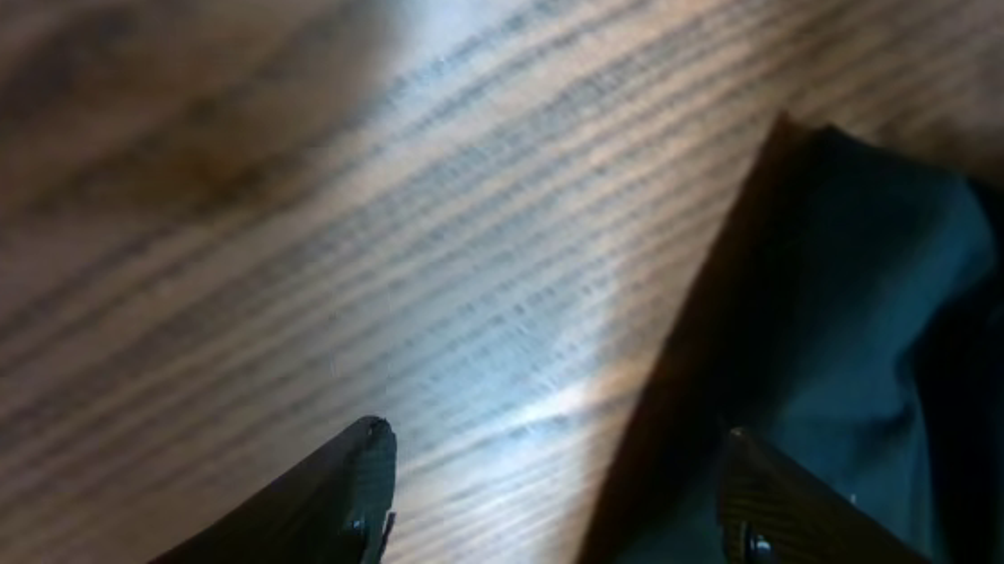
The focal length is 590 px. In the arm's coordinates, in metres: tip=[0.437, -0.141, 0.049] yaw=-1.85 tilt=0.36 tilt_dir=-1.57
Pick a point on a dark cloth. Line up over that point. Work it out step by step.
Dark cloth: at (871, 322)
Going straight down, the gripper lands at: (479, 303)
Error right in the image: about 0.089 m
Error up in the image: about -0.002 m
Image right, in the arm's axes = (cos(yaw), sin(yaw)) = (cos(-1.85), sin(-1.85)) = (-0.276, -0.961)
Image up, in the arm's axes = (-sin(yaw), cos(yaw)) = (0.961, -0.276)
Move = error right * image right + error up * image up = 0.089 * (-0.276, -0.961) + (-0.002) * (0.961, -0.276) = (-0.026, -0.085) m
Goal = tip + move = (0.437, -0.141) + (-0.026, -0.085) = (0.411, -0.226) m
Length of the move = sqrt((-0.026)^2 + (-0.085)^2) = 0.089 m
Already lined up (within 0.02 m)? 0.089 >= 0.02, so no
